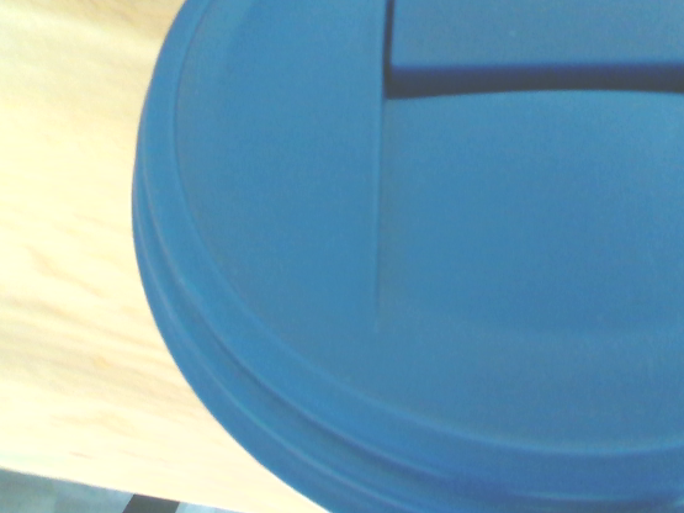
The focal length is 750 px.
What is the depth value of the point at (33, 421) (centimetres)?
Answer: Approximately 43 centimetres.
What is the depth value of the point at (24, 327) (centimetres)?
Answer: Approximately 43 centimetres.
What is the depth value of the point at (104, 347) (centimetres)?
Answer: Approximately 43 centimetres.
What is the depth value of the point at (68, 361) (centimetres)?
Answer: Approximately 43 centimetres.
